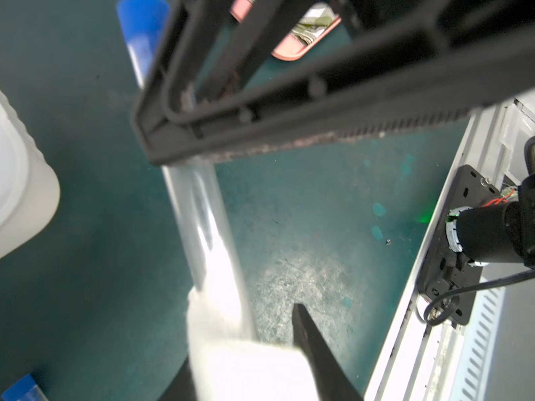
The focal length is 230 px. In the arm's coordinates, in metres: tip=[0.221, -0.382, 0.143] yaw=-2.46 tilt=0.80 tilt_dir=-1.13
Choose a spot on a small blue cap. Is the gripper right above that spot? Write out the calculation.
Small blue cap: pixel (23, 386)
Going straight down, the gripper lands at: (259, 320)
Error right in the picture ≈ -0.145 m
Error up in the picture ≈ -0.057 m
Picture right, in the arm's axes = (cos(yaw), sin(yaw)) = (cos(-2.46), sin(-2.46)) = (-0.777, -0.630)
Picture up, in the arm's axes = (-sin(yaw), cos(yaw)) = (0.630, -0.777)
Move = error right × picture right + error up × picture up = -0.145 × (-0.777, -0.630) + (-0.057) × (0.630, -0.777) = (0.077, 0.136) m
Target = tip + move = (0.221, -0.382) + (0.077, 0.136) = (0.298, -0.246) m
Distance to move = √(0.077² + 0.136²) = 0.156 m
Lined up (within 0.02 m)? 0.156 ≥ 0.02, so no
